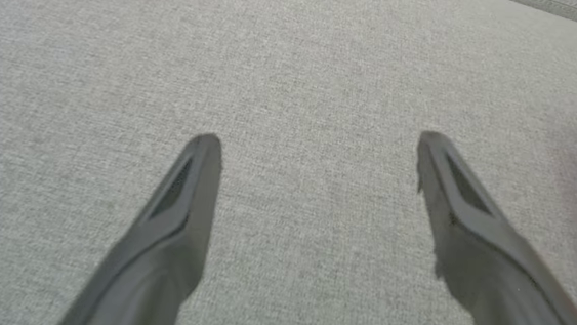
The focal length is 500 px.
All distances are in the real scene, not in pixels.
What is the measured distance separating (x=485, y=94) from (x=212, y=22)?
0.551 feet

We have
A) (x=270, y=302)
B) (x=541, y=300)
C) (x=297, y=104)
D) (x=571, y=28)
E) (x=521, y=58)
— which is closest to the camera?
(x=541, y=300)

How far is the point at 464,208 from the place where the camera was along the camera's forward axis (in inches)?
3.51

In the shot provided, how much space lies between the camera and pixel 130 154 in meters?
0.215

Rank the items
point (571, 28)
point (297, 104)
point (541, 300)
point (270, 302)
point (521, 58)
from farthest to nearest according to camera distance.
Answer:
1. point (571, 28)
2. point (521, 58)
3. point (297, 104)
4. point (270, 302)
5. point (541, 300)

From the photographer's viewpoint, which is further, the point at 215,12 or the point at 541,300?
the point at 215,12

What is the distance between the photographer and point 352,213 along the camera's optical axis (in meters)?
0.218

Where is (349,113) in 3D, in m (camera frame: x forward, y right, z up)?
(0.257, 0.032, 0.026)

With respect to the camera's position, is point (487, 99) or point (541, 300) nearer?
point (541, 300)

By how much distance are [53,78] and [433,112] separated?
0.192 m

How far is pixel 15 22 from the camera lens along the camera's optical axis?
0.254 metres

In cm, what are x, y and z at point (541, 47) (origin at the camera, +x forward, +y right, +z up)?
(35.8, 19.1, 8.6)

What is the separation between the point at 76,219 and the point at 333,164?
109 mm

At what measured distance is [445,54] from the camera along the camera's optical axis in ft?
1.032

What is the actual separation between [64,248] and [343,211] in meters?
0.109

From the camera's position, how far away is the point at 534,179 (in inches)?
9.90

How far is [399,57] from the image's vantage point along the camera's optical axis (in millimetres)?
301

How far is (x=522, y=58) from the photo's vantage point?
1.097 feet

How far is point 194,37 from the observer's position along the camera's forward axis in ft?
0.897

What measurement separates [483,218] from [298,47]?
0.217m

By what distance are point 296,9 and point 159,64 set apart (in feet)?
0.345

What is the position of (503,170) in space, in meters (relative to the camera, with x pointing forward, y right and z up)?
(0.252, 0.111, -0.004)
